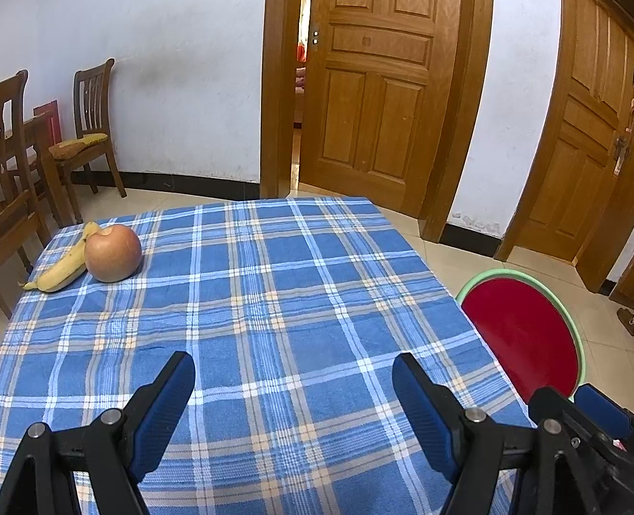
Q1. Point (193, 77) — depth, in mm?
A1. 1212 millimeters

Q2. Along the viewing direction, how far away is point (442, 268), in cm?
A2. 131.6 centimeters

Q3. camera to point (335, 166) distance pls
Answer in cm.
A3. 169.3 centimeters

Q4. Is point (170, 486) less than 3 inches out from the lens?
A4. nope

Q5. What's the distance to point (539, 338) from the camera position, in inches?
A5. 15.6 inches

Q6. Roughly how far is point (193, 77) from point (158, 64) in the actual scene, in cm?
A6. 25.0 centimeters

